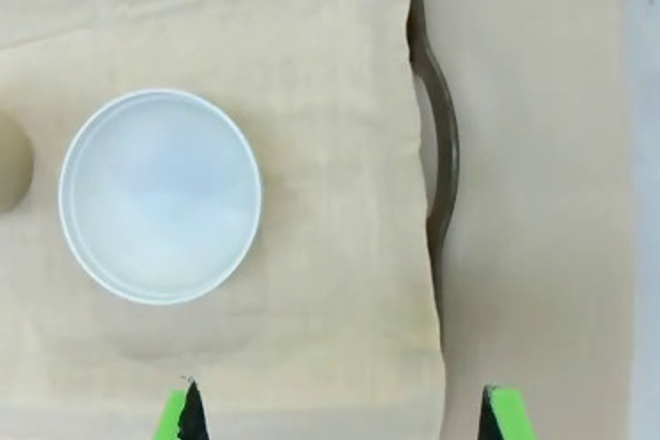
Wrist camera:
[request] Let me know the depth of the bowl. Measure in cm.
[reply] About 37.4cm.
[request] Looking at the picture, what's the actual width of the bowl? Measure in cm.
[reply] Approximately 11.8cm.
